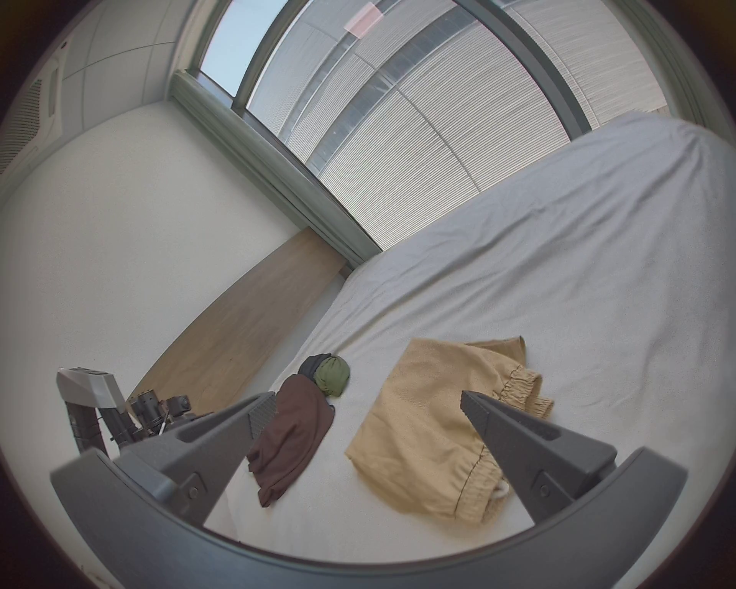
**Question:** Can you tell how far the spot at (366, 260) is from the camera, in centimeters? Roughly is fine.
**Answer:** 139 centimetres

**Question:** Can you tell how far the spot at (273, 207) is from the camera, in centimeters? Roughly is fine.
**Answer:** 132 centimetres

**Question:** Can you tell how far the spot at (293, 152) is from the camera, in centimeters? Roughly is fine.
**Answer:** 117 centimetres

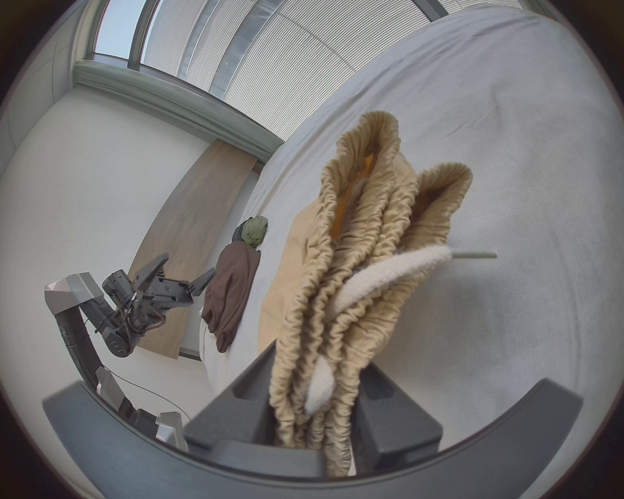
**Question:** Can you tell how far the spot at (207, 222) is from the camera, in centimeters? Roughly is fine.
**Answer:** 94 centimetres

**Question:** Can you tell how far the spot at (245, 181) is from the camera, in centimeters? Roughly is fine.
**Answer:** 120 centimetres

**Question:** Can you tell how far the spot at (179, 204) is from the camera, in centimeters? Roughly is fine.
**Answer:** 85 centimetres

